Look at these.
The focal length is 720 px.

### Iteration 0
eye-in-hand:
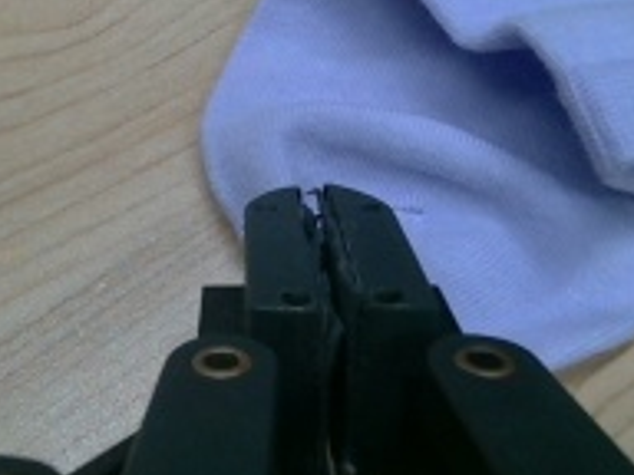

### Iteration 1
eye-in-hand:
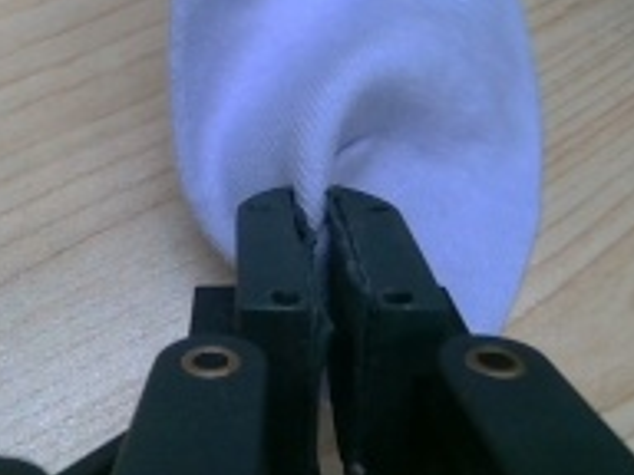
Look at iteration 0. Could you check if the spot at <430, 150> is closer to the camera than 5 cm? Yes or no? No
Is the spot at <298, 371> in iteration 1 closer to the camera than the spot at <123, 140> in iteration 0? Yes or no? Yes

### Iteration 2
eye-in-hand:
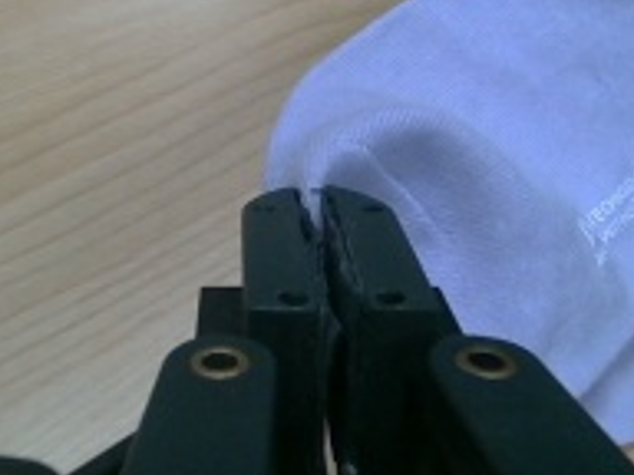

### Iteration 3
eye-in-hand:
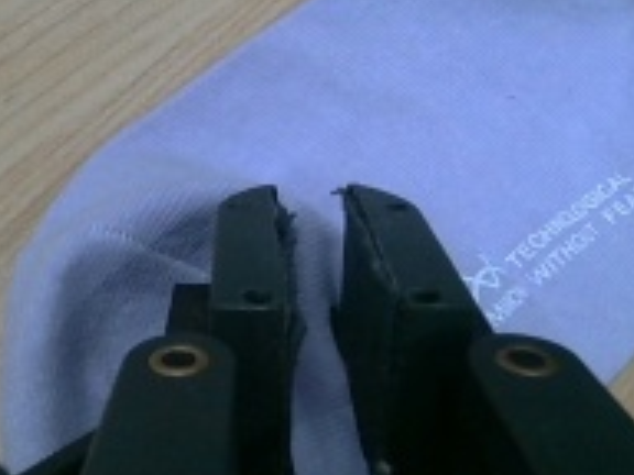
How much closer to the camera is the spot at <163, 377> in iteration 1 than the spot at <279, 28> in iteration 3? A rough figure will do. 6 cm
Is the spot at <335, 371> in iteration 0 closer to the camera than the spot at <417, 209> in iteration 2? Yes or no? Yes
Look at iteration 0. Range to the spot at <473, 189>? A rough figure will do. 11 cm
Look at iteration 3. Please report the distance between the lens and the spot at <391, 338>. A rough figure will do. 8 cm
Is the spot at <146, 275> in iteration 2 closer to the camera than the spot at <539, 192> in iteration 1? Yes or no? No
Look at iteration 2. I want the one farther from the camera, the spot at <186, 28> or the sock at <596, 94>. The spot at <186, 28>
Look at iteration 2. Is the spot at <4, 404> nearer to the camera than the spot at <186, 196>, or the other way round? The spot at <4, 404>
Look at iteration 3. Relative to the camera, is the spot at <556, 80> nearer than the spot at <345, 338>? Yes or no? No
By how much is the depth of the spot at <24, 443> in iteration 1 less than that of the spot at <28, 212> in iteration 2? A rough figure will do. 9 cm
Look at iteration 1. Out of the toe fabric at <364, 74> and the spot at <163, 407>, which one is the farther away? The toe fabric at <364, 74>
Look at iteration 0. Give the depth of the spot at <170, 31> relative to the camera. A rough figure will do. 13 cm
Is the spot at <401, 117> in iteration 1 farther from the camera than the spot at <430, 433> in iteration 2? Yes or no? Yes
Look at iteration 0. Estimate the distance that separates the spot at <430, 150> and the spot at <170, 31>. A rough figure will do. 6 cm
